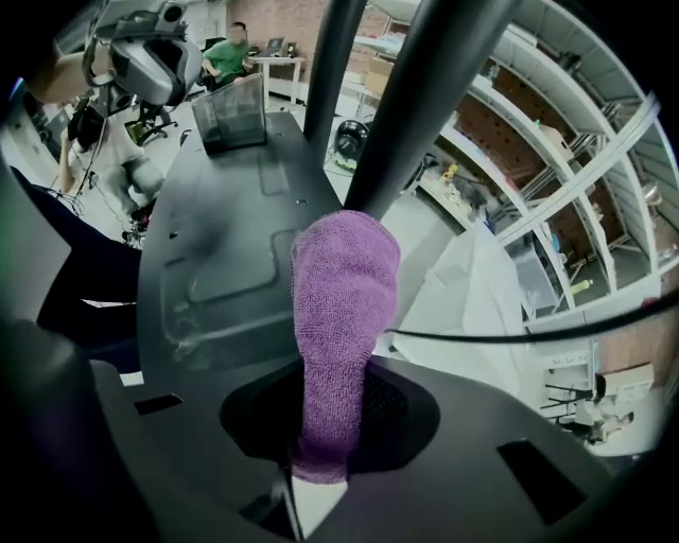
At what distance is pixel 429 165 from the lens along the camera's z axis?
1.174 m

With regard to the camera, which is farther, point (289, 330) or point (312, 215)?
point (312, 215)

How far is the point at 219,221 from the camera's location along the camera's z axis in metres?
0.136

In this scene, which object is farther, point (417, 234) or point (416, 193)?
point (416, 193)

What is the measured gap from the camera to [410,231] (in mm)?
1088

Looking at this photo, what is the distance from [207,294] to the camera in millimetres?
110

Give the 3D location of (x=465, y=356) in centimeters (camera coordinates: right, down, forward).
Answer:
(44.3, 28.9, 42.8)

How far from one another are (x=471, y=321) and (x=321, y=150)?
609 millimetres

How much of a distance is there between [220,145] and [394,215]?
45.01 inches

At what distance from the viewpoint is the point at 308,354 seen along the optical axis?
84 millimetres

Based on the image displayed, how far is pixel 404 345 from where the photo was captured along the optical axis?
623 millimetres

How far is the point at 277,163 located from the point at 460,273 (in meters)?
0.962

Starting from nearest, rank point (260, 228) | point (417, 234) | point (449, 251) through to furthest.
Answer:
1. point (260, 228)
2. point (449, 251)
3. point (417, 234)

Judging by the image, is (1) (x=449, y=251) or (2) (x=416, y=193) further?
(2) (x=416, y=193)

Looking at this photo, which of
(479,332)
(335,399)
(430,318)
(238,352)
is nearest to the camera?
(335,399)

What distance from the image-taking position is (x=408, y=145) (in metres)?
0.086

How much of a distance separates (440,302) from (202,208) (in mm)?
791

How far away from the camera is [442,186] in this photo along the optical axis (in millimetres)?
1132

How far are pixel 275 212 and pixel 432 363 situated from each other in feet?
2.490

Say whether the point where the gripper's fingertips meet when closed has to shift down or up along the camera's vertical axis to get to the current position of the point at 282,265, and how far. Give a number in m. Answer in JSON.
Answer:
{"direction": "up", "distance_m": 0.059}

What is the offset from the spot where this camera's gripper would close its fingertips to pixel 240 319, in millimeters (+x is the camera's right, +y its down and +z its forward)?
(-65, -18, 1)

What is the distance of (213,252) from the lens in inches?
4.86

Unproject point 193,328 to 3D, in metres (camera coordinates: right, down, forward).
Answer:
(-0.112, 0.043, 0.097)

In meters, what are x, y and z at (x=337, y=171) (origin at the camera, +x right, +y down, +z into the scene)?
(0.012, -0.830, 1.180)

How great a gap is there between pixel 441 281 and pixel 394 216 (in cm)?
56.3

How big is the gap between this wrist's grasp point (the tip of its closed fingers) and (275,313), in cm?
4.6

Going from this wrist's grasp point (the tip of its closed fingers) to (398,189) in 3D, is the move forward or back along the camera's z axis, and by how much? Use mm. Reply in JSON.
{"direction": "forward", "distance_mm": 21}
